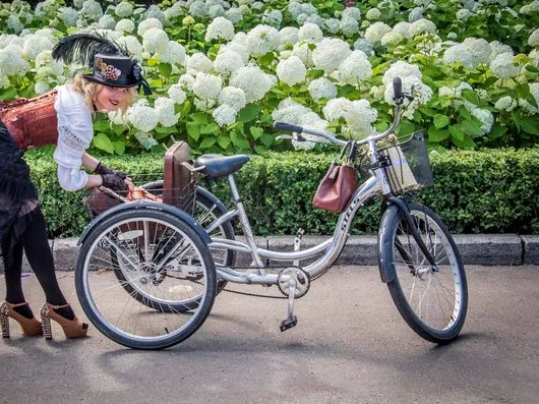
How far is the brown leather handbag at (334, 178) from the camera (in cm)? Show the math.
Opposite edges: (354, 142), (315, 208)
Real size ≈ 39.7 cm
Apparent size = √((354 − 315)² + (208 − 142)²) = 77 px
Focal length ≈ 860 px
Depth = focal length × real size ÷ apparent size = 860 × 39.7 ÷ 77 = 443.4 cm
